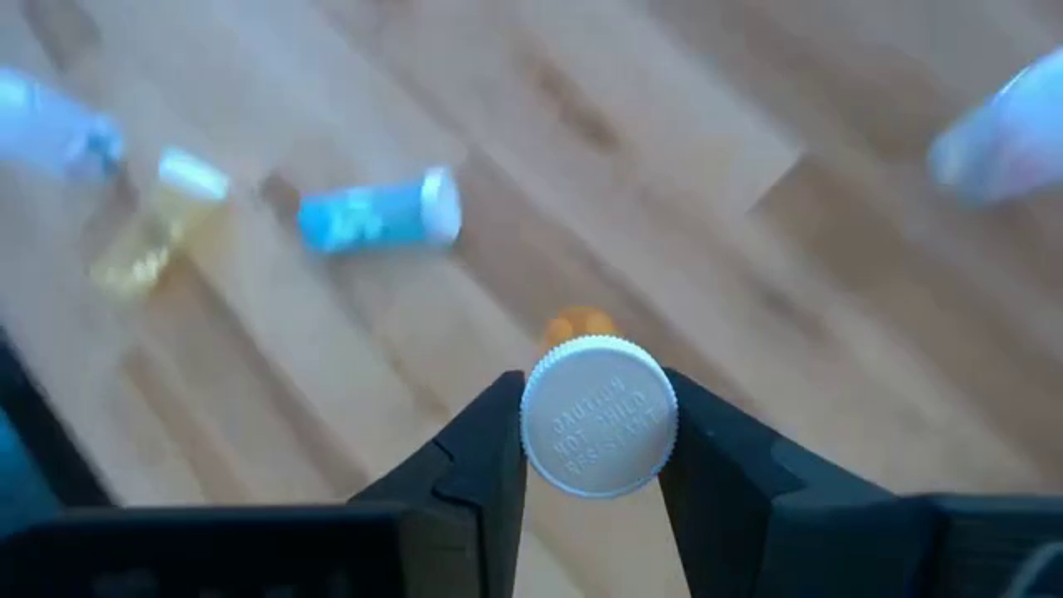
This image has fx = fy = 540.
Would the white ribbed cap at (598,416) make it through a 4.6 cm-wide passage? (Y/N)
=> Y
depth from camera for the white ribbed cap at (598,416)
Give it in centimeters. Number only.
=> 8.9
